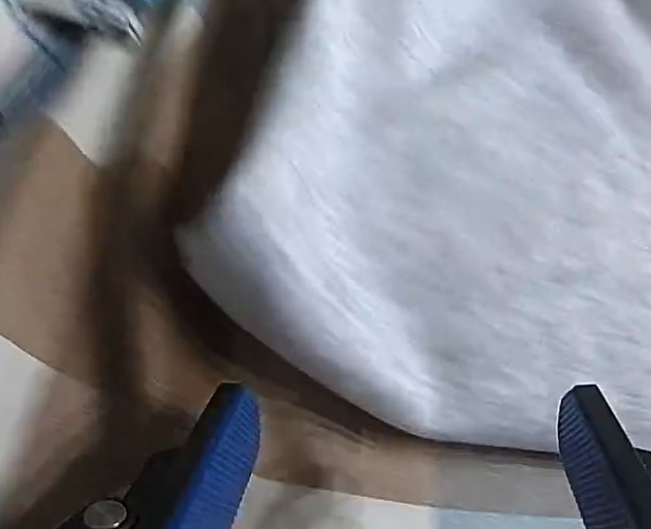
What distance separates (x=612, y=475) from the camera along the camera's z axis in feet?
0.263

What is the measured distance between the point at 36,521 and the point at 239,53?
0.138 meters

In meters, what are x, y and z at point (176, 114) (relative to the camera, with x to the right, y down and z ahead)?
(-0.040, -0.039, 0.152)

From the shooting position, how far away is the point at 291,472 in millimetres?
126

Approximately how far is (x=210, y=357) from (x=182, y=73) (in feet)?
0.266

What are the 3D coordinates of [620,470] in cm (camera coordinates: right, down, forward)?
(4.5, 3.3, 8.0)

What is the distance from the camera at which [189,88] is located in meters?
0.159

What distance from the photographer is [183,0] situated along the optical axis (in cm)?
17.3

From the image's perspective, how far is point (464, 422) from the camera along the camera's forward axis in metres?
0.129

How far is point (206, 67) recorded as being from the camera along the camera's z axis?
0.541 feet

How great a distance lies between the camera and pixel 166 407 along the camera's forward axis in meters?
0.120

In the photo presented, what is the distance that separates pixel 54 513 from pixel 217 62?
0.128 m

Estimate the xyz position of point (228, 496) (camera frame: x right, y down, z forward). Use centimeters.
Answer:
(-1.7, 3.9, 9.4)

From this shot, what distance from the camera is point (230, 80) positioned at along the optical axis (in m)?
0.166

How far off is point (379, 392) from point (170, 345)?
4.6 centimetres

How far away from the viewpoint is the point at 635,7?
0.208m
